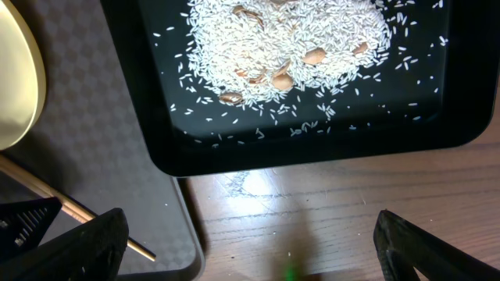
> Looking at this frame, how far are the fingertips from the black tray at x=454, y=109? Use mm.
About 218 mm
